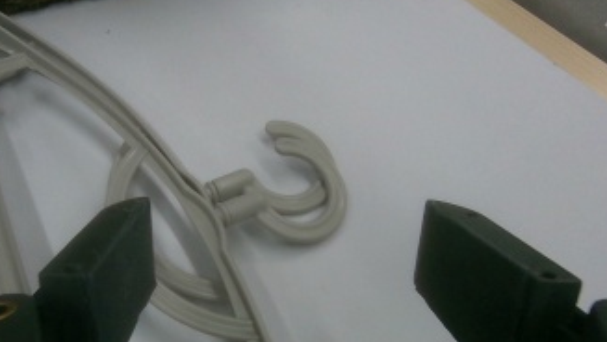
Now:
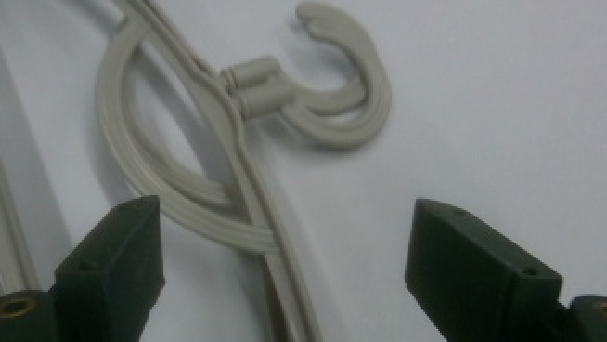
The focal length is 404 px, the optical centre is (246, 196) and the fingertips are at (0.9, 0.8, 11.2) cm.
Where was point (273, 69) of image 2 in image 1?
[249, 180]
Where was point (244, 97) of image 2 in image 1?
[225, 208]
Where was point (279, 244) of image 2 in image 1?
[258, 332]
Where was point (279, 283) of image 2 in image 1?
out of view
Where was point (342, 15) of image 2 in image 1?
[303, 131]
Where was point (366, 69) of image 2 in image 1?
[325, 175]
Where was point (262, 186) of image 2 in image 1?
[241, 281]
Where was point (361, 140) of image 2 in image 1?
[323, 235]
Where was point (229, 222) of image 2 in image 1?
[215, 315]
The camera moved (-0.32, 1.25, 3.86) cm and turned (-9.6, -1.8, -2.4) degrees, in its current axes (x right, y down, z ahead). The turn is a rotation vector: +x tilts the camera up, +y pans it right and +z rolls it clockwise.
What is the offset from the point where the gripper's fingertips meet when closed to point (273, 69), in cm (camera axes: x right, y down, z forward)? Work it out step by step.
Same point in image 1: (249, 180)
Lens distortion: small
Without the rotation = (249, 180) rotated by (9.6, 1.8, 2.4) degrees = (264, 111)
Parallax in y = 111 - 69 = 42 px
Pixels from centre = 111 - 196 = -85 px
Depth = (focal length × move down - pixels from centre × move ahead) / parallax = (404 × 1.25 - (-85) × 3.86) / 42 = (505 - (-328.1)) / 42 = 833.1 / 42 = 19.8 cm
Right of the camera = (x - centre x) × depth / focal length = (273 - 246) × 19.8 / 404 = 1.3 cm
Down from the camera = (y - centre y) × depth / focal length = (69 - 196) × 19.8 / 404 = -6.2 cm
Offset = (right, down, depth) - fingertips = (1.3, -6.2, 19.8) - (0.9, 0.8, 11.2) = (0.4, -7.0, 8.6) cm
Would closing now pinch that exact spot? no
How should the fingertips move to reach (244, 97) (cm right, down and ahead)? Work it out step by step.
Same point in image 1: (225, 208)
Lens distortion: small
Without the rotation = (225, 208) rotated by (9.6, 1.8, 2.4) degrees = (239, 139)
Parallax in y = 139 - 97 = 42 px
Pixels from centre = 139 - 196 = -57 px
Depth = (focal length × move down - pixels from centre × move ahead) / parallax = (404 × 1.25 - (-57) × 3.86) / 42 = (505 - (-220.02)) / 42 = 725.02 / 42 = 17.3 cm
Right of the camera = (x - centre x) × depth / focal length = (244 - 246) × 17.3 / 404 = -0.1 cm
Down from the camera = (y - centre y) × depth / focal length = (97 - 196) × 17.3 / 404 = -4.2 cm
Offset = (right, down, depth) - fingertips = (-0.1, -4.2, 17.3) - (0.9, 0.8, 11.2) = (-1.0, -5.0, 6.1) cm
Would closing now pinch that exact spot? no
